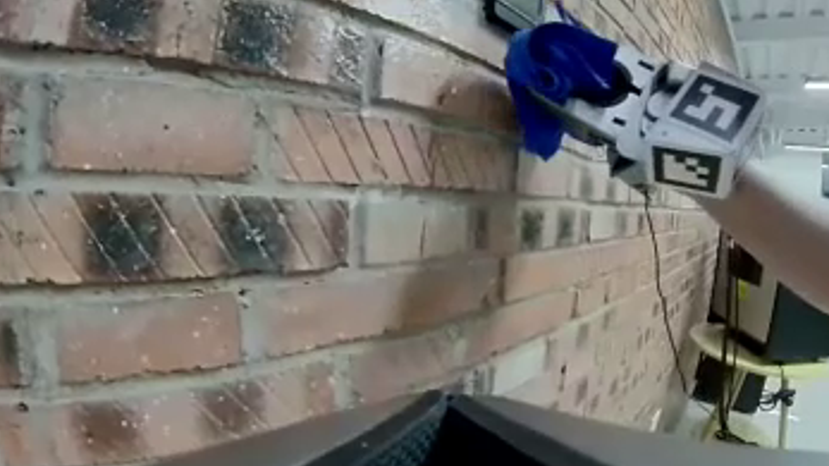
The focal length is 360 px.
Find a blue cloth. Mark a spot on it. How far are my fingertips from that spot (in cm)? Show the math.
Where the fingertips would meet: at (458, 384), depth ≈ 11.0 cm
Blue cloth: at (555, 60), depth ≈ 27.6 cm
Ahead = object depth - fingertip depth = 27.6 - 11.0 = 16.6 cm
Right of the fingertips ≈ 9.2 cm
Down from the fingertips ≈ -18.4 cm
Distance = √(ahead² + right² + down²) = √(16.6² + 9.2² + (-18.4)²) = 26.4 cm
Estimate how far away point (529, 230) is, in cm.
40.7
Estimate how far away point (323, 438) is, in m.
0.078
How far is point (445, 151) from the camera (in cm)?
30.8
